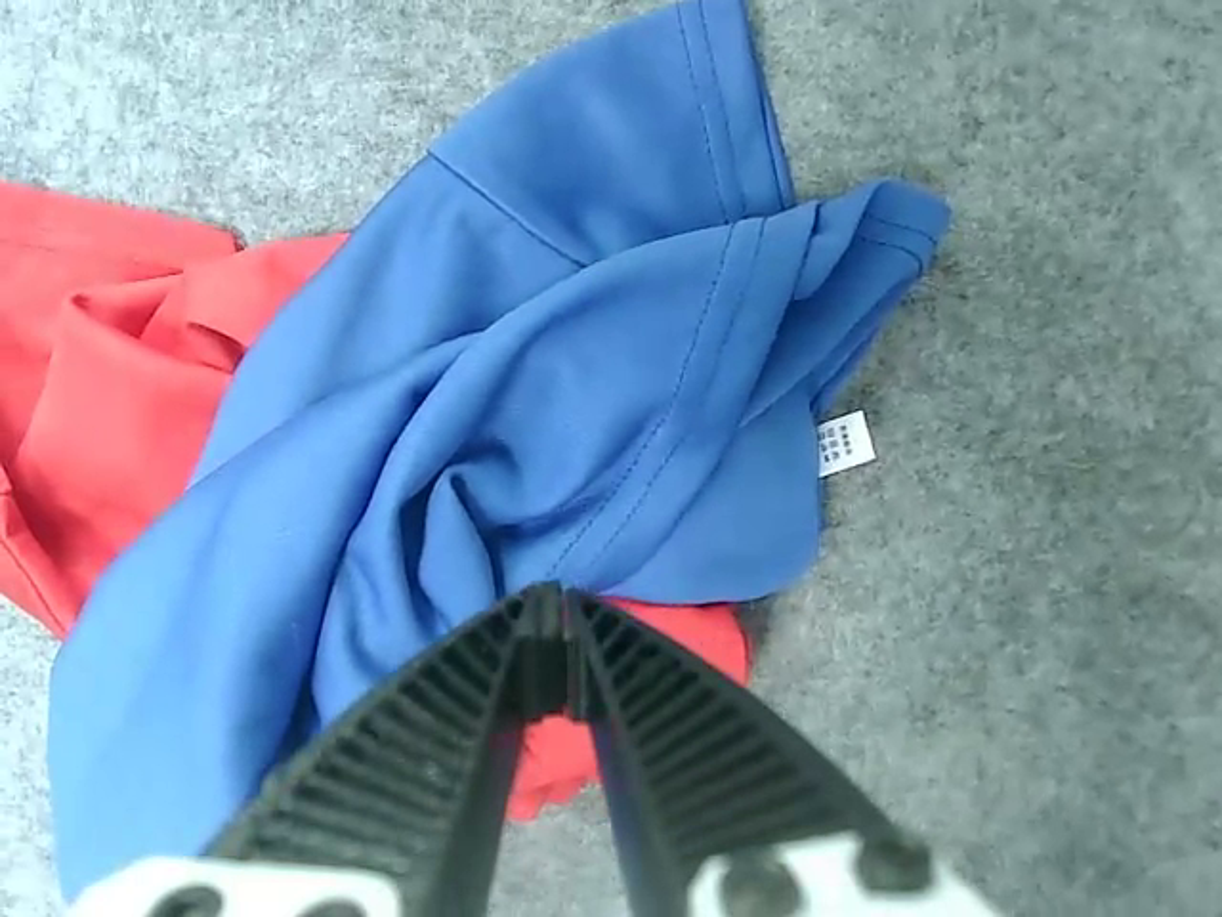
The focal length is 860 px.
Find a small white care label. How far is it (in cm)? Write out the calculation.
Pixel: (846, 447)
Opposite edges: (819, 450), (869, 435)
Size in pixels = sqrt((869 - 819)^2 + (450 - 435)^2) = 52 px
Actual size ≈ 1.4 cm
Depth = focal length * actual size / size in pixels = 860 * 1.4 / 52 = 23.2 cm
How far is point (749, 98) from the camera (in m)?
0.232
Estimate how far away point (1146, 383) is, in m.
0.243
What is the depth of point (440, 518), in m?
0.200
